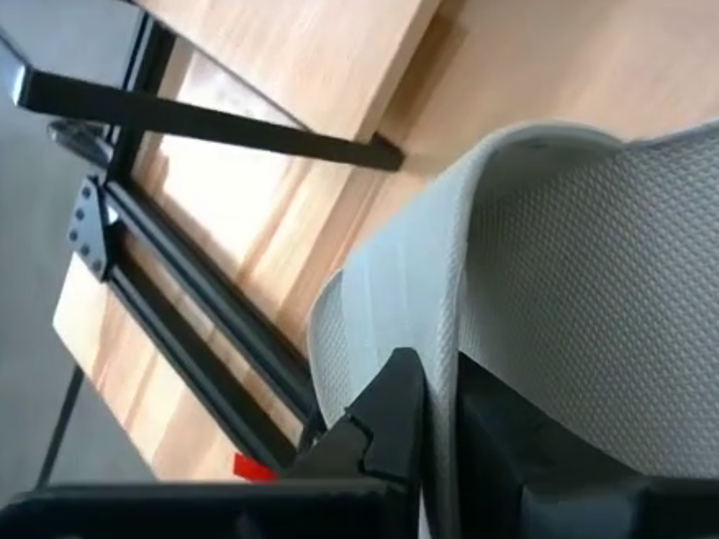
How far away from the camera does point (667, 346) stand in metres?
0.116

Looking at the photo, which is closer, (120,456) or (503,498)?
(503,498)

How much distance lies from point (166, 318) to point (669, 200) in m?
0.349

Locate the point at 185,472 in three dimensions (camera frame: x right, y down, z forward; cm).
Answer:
(-13.3, 15.7, 40.9)

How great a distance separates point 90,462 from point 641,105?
249.6 centimetres

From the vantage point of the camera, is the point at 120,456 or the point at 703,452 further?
the point at 120,456

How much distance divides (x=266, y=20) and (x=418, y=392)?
9.84 inches

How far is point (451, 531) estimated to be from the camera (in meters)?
0.082

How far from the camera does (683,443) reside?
0.115 meters

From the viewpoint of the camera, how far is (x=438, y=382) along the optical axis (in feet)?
0.287

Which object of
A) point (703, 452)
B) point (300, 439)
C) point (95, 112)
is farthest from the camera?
point (300, 439)

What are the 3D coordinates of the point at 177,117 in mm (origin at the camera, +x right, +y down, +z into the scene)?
(-58, -49, 173)

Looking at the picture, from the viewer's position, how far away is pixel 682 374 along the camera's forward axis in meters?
0.115

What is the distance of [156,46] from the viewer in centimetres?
36.8

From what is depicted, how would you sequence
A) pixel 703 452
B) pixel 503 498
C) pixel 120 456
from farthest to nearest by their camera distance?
pixel 120 456
pixel 703 452
pixel 503 498

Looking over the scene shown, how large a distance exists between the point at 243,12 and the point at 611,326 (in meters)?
0.253

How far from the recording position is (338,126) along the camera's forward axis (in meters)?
0.254

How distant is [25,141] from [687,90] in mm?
2630

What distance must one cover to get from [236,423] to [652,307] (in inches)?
11.31

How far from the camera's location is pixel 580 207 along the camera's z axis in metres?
0.124

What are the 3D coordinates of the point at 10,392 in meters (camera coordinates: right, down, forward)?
(-1.648, 0.583, 2.542)

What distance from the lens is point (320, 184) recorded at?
31.9 centimetres

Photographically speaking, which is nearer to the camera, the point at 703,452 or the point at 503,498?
the point at 503,498
